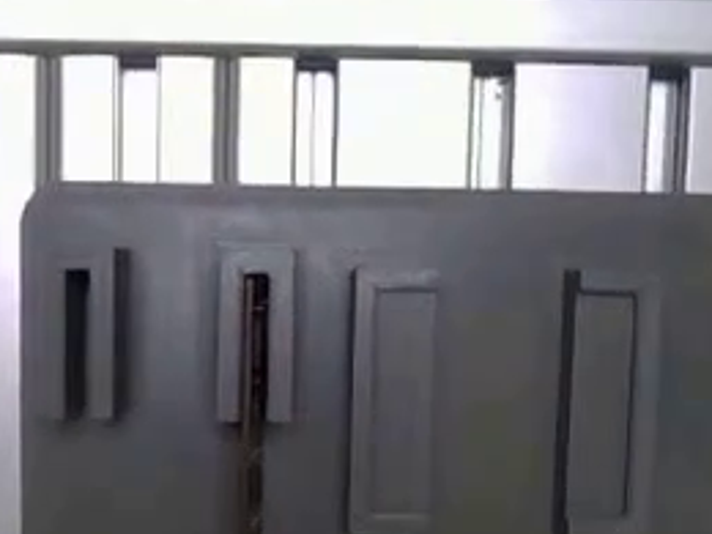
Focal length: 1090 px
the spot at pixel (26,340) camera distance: 9.1 inches
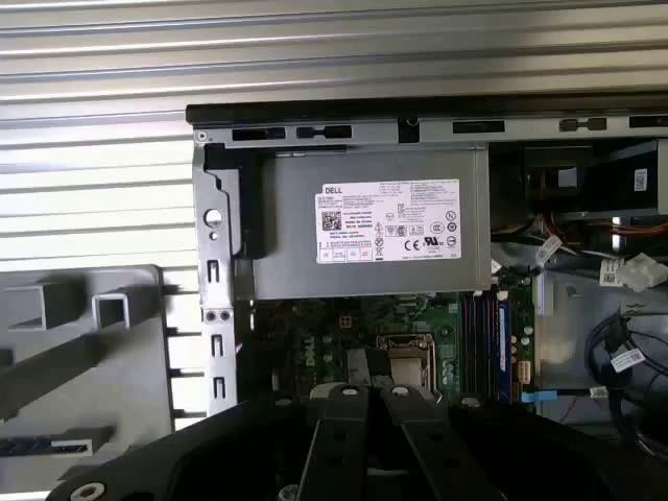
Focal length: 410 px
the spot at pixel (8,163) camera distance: 14.7 inches
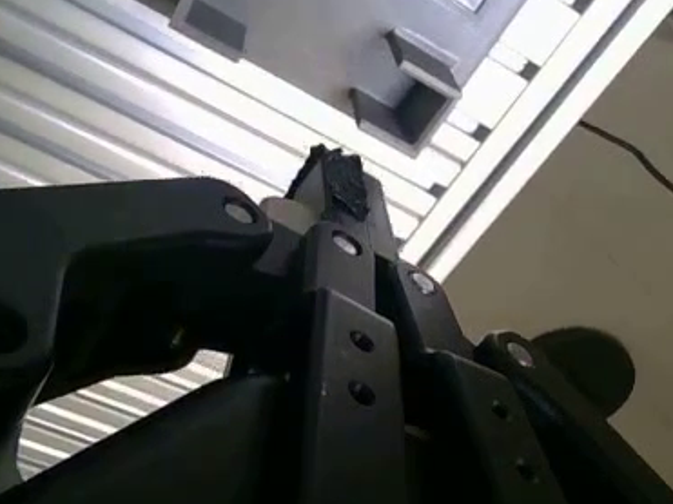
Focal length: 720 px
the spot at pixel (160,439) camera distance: 2.9 inches
